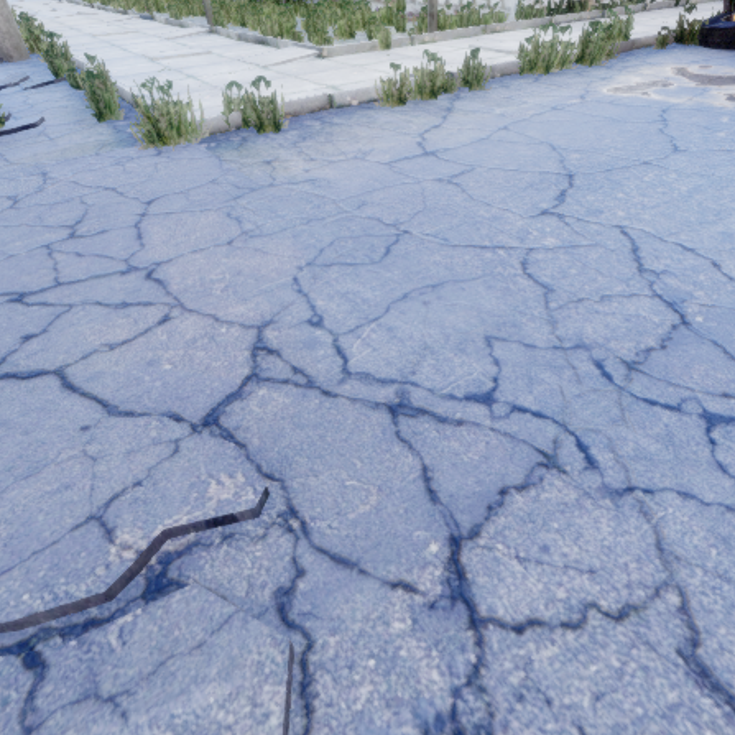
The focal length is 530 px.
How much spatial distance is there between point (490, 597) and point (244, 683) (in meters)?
0.57

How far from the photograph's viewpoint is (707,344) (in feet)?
6.30

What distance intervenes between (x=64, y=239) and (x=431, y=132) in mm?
2929

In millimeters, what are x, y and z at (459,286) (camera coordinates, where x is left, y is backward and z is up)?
(-433, -2398, 374)

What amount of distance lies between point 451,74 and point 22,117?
466 centimetres

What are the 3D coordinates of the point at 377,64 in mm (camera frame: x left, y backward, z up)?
(-162, -7307, 4248)

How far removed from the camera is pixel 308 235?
9.71ft

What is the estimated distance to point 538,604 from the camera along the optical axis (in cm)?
123

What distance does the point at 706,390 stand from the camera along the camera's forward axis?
5.67 ft

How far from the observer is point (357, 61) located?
25.0ft

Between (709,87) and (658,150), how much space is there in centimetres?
237

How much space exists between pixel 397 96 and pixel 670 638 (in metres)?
5.26

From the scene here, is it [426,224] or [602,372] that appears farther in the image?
[426,224]

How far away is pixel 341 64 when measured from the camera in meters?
7.46

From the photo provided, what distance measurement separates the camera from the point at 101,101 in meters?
5.58

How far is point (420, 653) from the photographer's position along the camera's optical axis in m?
1.17

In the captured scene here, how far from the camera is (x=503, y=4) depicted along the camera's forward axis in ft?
34.0

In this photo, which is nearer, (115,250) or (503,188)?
(115,250)

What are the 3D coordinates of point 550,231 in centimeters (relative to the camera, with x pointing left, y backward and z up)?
(-100, -279, 75)

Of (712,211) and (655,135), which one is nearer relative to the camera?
(712,211)

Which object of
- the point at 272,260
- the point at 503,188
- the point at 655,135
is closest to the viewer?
the point at 272,260

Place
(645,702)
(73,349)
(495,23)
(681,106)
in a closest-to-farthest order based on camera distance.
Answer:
(645,702) < (73,349) < (681,106) < (495,23)

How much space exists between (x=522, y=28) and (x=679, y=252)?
9229mm
